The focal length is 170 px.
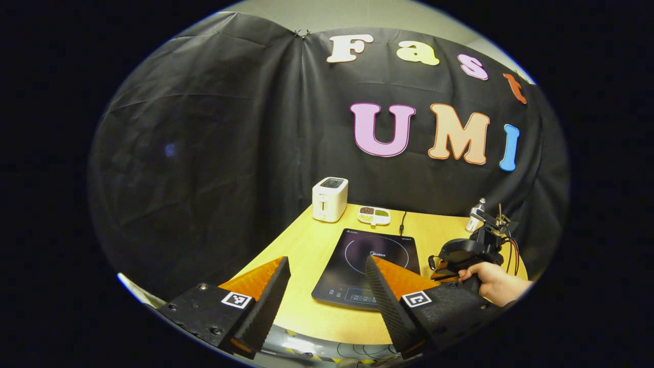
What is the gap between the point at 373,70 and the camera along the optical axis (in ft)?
2.001

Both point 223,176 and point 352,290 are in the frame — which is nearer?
point 352,290

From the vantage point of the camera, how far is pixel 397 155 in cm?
71.4

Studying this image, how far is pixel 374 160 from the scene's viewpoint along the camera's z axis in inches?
30.04

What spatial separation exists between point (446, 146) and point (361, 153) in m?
0.424

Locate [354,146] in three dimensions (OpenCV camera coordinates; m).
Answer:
(0.134, -0.231, 0.778)

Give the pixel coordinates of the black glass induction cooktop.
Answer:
[346, 269]

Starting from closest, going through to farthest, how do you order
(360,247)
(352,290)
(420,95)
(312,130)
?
1. (352,290)
2. (360,247)
3. (420,95)
4. (312,130)

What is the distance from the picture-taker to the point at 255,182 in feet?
2.179

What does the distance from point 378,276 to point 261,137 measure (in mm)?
732

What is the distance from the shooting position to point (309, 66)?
70.6 centimetres

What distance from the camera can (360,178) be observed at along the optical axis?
814 millimetres

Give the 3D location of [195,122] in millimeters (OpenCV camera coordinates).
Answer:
(-409, -230, 344)

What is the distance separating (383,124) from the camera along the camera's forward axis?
27.33 inches

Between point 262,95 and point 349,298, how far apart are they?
2.832 ft

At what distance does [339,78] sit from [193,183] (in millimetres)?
859

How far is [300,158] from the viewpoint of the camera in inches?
34.69

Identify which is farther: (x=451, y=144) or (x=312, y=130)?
(x=312, y=130)
